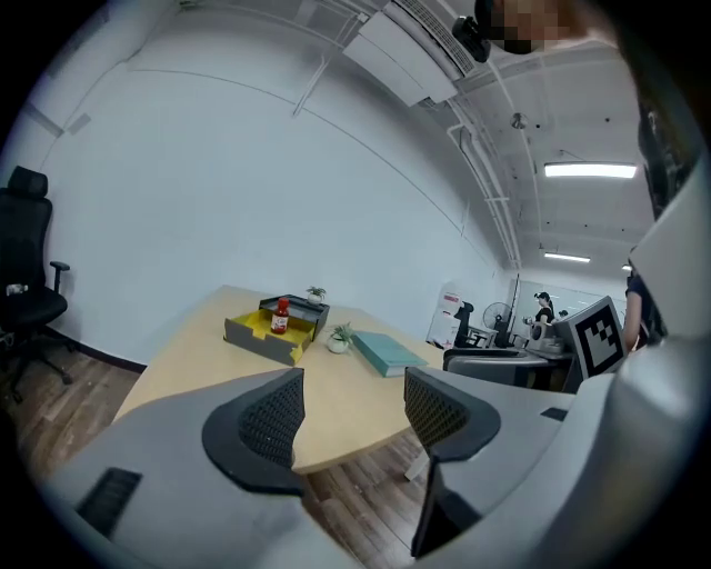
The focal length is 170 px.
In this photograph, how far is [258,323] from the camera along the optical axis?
49.7cm

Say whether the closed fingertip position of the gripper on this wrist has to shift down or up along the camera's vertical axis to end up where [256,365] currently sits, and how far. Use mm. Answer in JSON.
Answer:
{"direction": "down", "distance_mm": 118}

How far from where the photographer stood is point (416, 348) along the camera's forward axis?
72.8 centimetres

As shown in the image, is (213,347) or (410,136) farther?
(410,136)

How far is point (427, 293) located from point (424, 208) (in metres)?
1.04

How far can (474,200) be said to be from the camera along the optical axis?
2538mm

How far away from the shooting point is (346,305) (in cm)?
140.4

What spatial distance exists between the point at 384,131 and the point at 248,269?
1.76 metres

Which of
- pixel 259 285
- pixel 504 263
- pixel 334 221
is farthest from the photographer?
pixel 504 263

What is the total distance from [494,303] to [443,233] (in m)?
3.52

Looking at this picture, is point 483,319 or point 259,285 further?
point 483,319

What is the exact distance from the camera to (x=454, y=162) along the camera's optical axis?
204.7 centimetres

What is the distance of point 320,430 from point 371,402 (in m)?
0.13

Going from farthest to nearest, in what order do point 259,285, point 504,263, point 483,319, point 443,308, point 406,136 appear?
point 504,263 > point 483,319 > point 443,308 > point 406,136 > point 259,285

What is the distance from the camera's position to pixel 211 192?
2.461 feet

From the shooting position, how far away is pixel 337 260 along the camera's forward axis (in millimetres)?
1292

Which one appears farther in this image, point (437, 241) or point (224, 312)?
point (437, 241)

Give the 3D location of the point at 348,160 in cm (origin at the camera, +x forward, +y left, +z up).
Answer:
(118.6, 6.7, 101.5)

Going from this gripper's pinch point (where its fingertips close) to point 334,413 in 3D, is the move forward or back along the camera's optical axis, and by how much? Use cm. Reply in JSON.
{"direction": "forward", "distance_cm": 13.1}

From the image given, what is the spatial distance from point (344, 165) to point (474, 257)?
2853mm

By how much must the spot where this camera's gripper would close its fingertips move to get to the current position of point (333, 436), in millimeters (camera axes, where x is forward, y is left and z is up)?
(83, 41, -167)

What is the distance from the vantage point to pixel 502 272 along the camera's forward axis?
4.30 meters

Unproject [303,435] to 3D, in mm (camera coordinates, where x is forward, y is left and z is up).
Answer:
(181, 73, -210)

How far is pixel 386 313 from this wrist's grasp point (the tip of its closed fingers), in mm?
1621

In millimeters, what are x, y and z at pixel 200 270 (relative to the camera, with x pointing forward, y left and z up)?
(797, 943, 85)

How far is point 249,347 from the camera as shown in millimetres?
344

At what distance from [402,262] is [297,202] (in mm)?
1146
